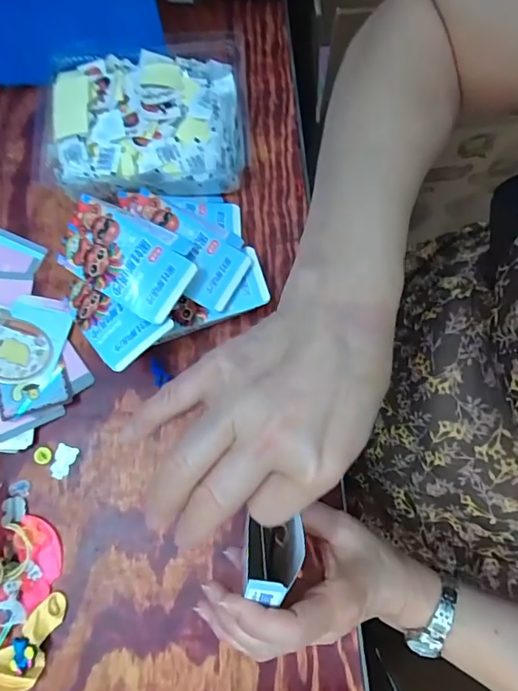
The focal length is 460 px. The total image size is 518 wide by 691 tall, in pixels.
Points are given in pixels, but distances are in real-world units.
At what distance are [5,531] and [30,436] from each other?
8.3 centimetres

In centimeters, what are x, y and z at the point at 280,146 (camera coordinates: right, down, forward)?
(2.4, -22.3, 51.8)

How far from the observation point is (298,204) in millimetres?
492

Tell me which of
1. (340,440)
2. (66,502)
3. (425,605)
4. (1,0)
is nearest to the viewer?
(340,440)

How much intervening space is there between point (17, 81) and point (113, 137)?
0.637 ft

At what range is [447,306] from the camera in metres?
0.371

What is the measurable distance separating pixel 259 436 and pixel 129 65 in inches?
18.68

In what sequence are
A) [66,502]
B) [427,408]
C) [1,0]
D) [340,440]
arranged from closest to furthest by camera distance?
[340,440], [427,408], [66,502], [1,0]

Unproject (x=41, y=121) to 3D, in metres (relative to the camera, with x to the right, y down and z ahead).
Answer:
(-0.227, -0.233, 0.482)

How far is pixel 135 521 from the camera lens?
1.369ft

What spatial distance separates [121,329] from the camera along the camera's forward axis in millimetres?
401

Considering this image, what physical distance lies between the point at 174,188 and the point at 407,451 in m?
0.341

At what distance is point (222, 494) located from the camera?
0.201 metres

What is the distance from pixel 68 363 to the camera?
0.454 m

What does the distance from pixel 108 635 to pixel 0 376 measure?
24.8 centimetres

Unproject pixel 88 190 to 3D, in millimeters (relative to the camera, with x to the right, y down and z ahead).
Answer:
(-174, -158, 470)

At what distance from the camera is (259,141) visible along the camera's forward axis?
519 millimetres

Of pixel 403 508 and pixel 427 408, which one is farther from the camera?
pixel 403 508

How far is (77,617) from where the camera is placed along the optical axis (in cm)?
39.9

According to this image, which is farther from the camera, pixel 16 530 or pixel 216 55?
pixel 216 55

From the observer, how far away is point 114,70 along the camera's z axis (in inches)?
19.40

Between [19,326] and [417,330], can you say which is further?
[19,326]

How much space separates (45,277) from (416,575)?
43.5 centimetres
